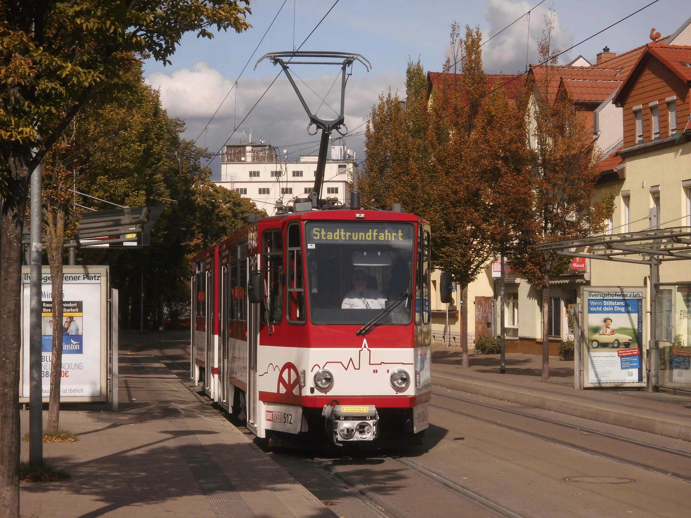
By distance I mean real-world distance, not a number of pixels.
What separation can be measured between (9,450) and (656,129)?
25869 millimetres

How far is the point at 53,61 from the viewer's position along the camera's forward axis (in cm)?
629

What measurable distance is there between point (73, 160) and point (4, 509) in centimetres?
923

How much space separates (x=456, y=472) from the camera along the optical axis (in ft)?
34.1

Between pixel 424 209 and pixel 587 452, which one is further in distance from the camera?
pixel 424 209

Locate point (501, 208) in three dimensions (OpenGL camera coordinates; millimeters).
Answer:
(4265, 1392, -23797)

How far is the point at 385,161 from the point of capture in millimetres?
37312

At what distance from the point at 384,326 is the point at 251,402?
2642 mm

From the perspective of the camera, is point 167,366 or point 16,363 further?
point 167,366

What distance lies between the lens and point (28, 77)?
6250 millimetres

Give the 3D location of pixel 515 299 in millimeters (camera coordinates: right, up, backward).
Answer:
(8112, -1941, -41531)

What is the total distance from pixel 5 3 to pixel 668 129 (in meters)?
24.5

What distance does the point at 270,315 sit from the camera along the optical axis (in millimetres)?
11852

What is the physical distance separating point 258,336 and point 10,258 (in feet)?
20.7

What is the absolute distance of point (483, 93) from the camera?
102 ft

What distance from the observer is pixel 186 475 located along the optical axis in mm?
9492

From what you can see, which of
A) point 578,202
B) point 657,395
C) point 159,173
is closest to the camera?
point 657,395

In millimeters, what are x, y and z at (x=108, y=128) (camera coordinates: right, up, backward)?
(-4460, 2461, -16391)

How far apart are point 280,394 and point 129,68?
5303 mm

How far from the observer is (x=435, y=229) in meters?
30.1

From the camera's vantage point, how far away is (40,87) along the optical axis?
20.6 feet

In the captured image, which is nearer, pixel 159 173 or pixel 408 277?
pixel 408 277

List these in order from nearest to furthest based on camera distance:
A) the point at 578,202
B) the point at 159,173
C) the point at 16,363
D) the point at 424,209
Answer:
the point at 16,363 → the point at 578,202 → the point at 424,209 → the point at 159,173
